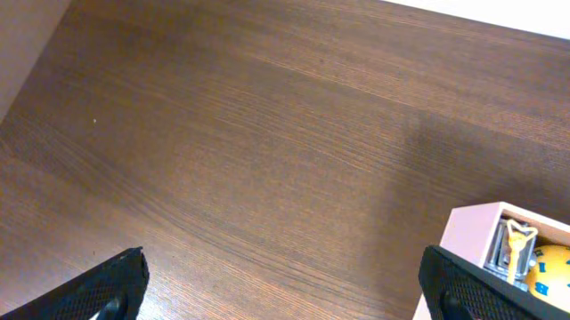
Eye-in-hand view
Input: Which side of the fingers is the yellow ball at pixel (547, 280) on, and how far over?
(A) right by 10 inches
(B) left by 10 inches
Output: (A) right by 10 inches
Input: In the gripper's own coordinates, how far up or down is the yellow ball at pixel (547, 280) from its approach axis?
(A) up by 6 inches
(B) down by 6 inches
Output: (B) down by 6 inches
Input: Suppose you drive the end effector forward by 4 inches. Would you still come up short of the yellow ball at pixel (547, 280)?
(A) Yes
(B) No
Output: (A) Yes
